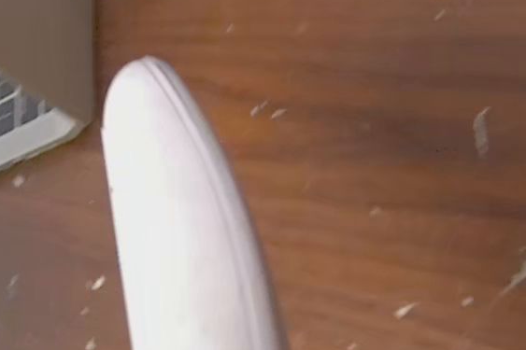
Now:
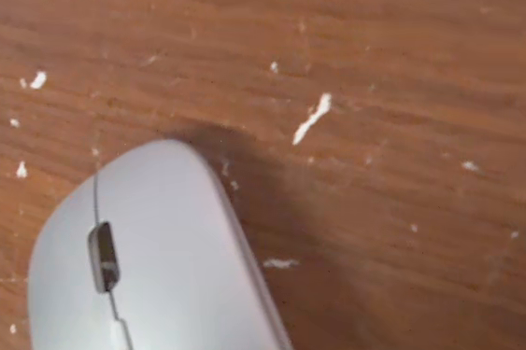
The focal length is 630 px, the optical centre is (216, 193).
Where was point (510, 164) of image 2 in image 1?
[376, 347]
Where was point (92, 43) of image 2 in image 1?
hidden
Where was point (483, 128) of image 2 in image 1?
[360, 322]
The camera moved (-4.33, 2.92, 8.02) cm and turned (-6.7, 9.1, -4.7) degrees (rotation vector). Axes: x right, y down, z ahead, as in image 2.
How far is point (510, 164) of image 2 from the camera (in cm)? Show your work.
Same point in image 1: (376, 347)
Lens distortion: small, but non-square pixels can throw off triangulation
Depth by eye ≈ 12.4 cm
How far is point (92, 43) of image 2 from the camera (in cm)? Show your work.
Same point in image 1: hidden, so can't triangulate
Depth by eye ≈ 17.5 cm
